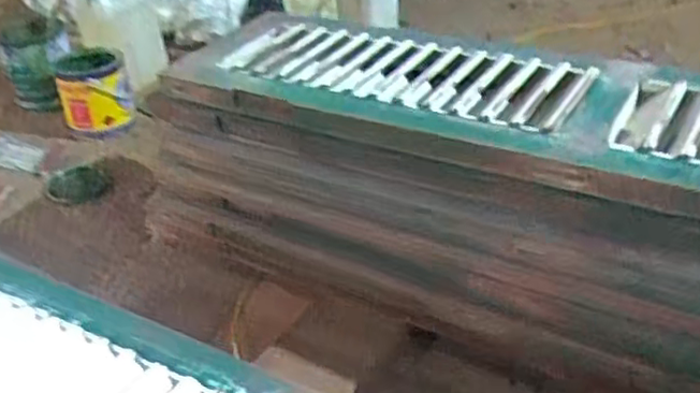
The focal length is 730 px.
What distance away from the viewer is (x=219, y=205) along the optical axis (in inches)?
45.46

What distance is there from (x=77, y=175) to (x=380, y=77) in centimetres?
73.9

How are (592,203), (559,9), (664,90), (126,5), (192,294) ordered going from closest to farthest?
(592,203) < (664,90) < (192,294) < (126,5) < (559,9)

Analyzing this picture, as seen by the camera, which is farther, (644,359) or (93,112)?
(93,112)

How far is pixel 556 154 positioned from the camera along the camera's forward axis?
825 millimetres

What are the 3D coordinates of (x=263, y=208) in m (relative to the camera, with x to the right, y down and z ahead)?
(-0.127, 0.018, 1.078)

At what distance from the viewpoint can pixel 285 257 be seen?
1.132 m

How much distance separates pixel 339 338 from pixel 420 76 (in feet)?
1.298

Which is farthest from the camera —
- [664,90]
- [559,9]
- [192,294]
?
[559,9]

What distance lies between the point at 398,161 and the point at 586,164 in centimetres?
23.7

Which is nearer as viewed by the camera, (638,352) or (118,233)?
(638,352)

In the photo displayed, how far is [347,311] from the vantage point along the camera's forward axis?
1.060m

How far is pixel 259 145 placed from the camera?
1045mm

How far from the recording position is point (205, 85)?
3.458ft

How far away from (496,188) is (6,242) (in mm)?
953

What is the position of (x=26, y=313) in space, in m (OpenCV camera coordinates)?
(-0.364, 0.131, 0.823)

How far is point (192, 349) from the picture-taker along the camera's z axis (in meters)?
0.772

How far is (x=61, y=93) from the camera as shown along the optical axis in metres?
1.615

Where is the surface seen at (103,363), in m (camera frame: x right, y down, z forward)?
(-0.255, 0.173, 0.760)

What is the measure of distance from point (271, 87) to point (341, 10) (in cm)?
118.9

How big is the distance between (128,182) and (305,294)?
552mm

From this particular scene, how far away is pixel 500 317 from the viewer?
948 mm

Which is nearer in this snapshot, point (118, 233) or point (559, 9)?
point (118, 233)
